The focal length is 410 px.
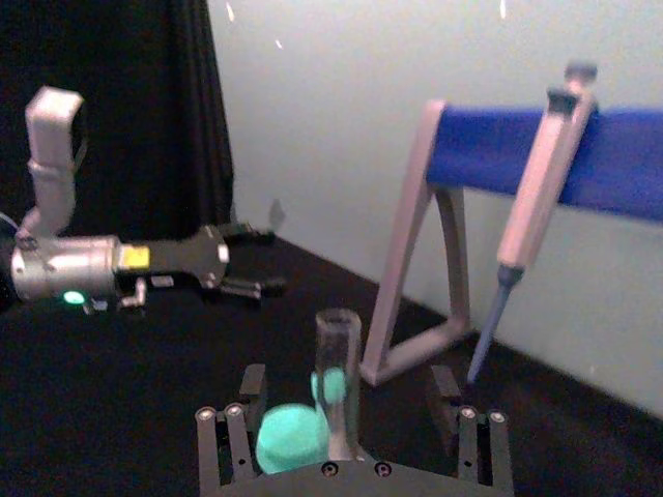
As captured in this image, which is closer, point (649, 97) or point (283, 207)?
point (649, 97)

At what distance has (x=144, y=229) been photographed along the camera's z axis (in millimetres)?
973

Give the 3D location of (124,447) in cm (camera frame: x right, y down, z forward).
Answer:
(-16.9, 16.5, 33.5)

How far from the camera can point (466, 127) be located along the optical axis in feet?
1.139

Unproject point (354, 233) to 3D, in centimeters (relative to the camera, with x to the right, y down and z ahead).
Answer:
(4.3, -2.5, 68.1)

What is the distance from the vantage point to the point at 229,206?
3.400 ft

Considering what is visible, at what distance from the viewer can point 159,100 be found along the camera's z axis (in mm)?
919

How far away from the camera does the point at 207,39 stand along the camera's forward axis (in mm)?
912

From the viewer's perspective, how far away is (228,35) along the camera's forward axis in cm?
86.6

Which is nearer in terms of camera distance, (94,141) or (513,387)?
(513,387)

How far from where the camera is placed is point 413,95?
20.55 inches

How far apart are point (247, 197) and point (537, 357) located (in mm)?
713

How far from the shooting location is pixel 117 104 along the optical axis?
87.1 centimetres

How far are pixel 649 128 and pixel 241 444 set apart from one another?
286mm

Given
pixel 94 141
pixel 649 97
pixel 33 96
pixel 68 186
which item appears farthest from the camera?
pixel 94 141

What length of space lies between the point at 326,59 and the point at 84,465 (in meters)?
0.597

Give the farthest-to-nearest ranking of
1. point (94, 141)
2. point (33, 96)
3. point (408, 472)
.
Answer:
1. point (94, 141)
2. point (33, 96)
3. point (408, 472)

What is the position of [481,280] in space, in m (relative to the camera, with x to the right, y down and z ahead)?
(0.186, 0.038, 0.498)

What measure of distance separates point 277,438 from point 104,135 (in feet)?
2.904

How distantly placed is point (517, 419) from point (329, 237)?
447 millimetres

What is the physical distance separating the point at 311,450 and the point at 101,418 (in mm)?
275

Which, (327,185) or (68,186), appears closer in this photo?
(68,186)

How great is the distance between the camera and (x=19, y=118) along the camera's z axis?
2.558 feet
